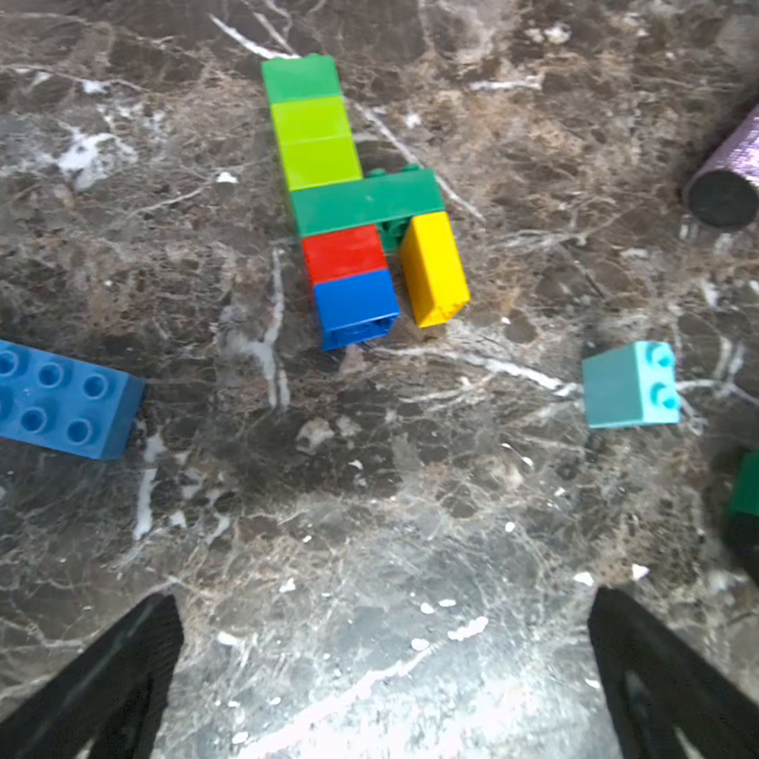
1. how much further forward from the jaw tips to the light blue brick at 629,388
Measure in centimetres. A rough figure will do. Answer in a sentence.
The fingertips would draw even with the light blue brick at 629,388 after a forward move of 10 centimetres.
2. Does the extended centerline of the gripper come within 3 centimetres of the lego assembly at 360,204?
No.
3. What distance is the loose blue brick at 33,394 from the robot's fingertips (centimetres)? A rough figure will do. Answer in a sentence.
The straight-line distance between the gripper tips and the loose blue brick at 33,394 is 15 centimetres.
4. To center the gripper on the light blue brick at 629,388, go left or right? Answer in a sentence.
The light blue brick at 629,388 is positioned to the gripper's right.
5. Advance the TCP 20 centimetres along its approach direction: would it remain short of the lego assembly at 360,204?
No.
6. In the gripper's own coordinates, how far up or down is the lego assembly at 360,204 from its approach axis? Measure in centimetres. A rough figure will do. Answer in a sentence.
For the arm to point straight at the lego assembly at 360,204, its up/down shift in the gripper frame is 6 centimetres up.
